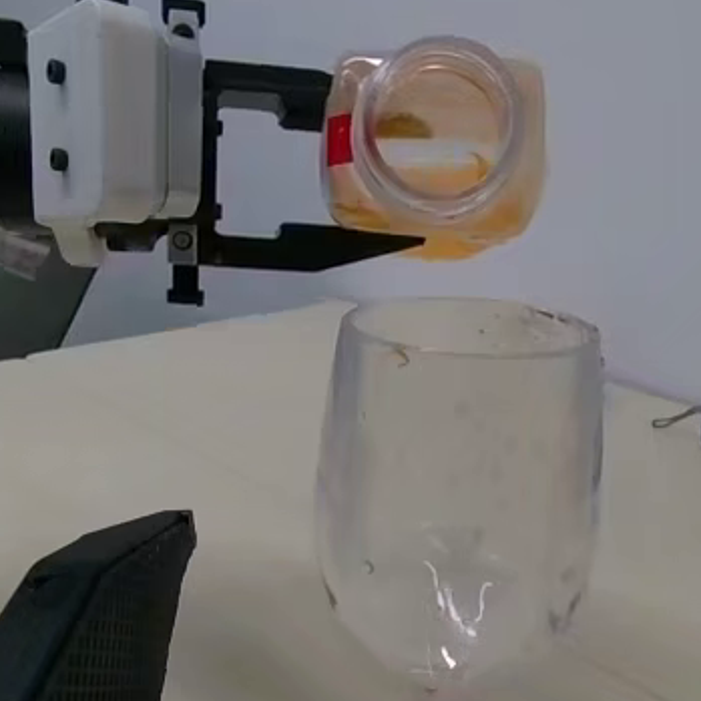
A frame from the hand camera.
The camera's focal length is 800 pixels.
**Find the true width of the drink. Reply in plain English.**
My estimate is 6.1 centimeters.

